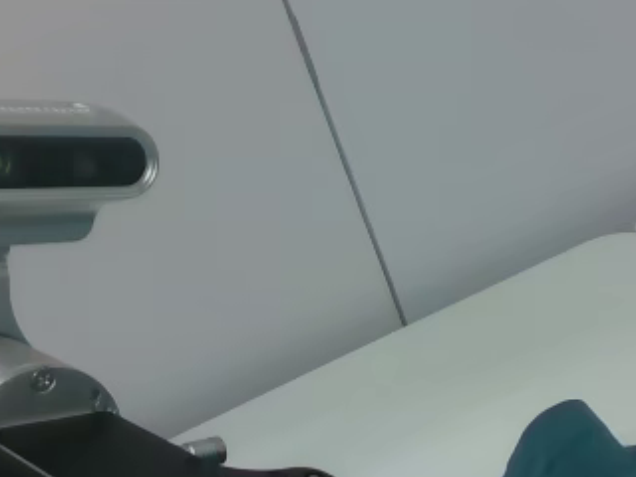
Input: Taking depth into account, what's the distance between the point at x=187, y=197 and the point at x=547, y=251?
(A) 11.1 inches (B) 37.9 inches (C) 69.9 inches (D) 20.5 inches
Output: (A) 11.1 inches
Input: Taking depth into account, what's the distance between the point at x=201, y=380 and the point at x=390, y=382?
(A) 9.7 inches (B) 14.5 inches (C) 6.5 inches
Output: (C) 6.5 inches
Input: Taking depth into account, what's the distance between the point at x=205, y=261 and the point at x=635, y=72?
(A) 22.8 inches (B) 37.1 inches (C) 14.0 inches
Output: (C) 14.0 inches
Input: Range to the point at x=635, y=72?
(A) 8.1 inches (B) 17.1 inches (C) 36.3 inches (D) 76.8 inches
Output: (C) 36.3 inches
